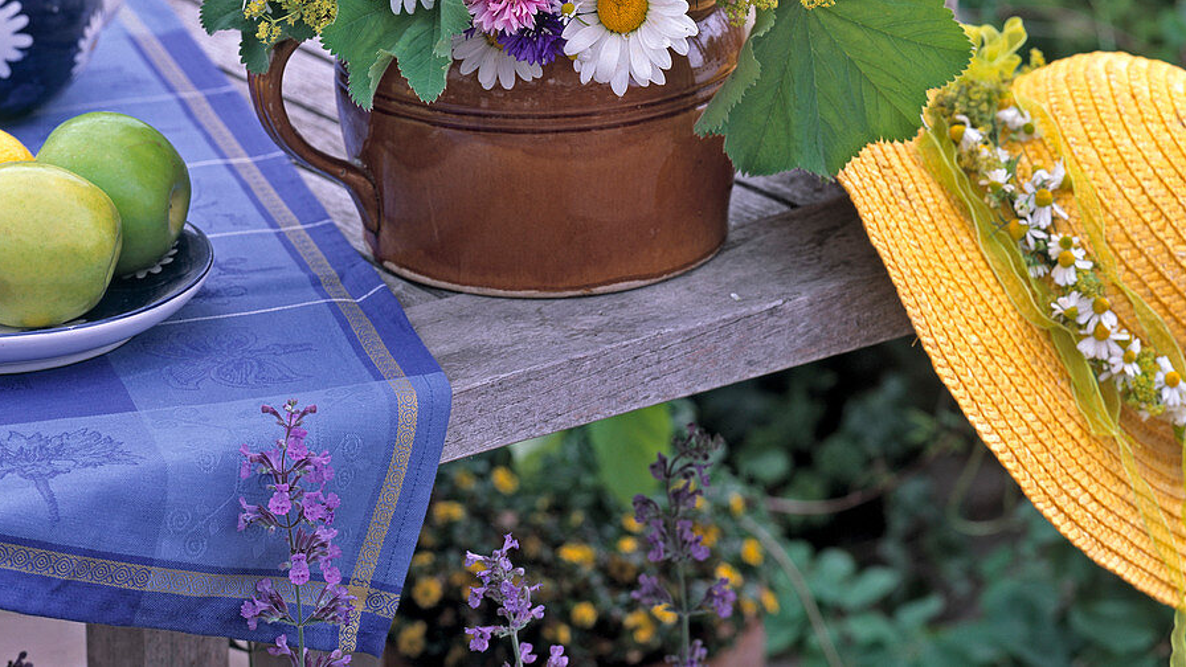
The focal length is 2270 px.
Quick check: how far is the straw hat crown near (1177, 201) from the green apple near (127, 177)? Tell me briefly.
Close to 511 millimeters.
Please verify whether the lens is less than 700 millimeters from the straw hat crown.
no
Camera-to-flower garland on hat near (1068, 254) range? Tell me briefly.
1103 millimeters.
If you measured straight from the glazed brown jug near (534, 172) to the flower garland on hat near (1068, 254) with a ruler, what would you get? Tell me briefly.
Looks like 267 millimeters.
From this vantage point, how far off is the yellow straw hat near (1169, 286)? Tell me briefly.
The depth is 1132 millimeters.
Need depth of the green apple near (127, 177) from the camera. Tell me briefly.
I'd say 1007 millimeters.
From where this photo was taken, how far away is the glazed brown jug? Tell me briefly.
1039 millimeters, roughly.
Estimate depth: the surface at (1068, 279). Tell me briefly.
Depth: 1106 millimeters.
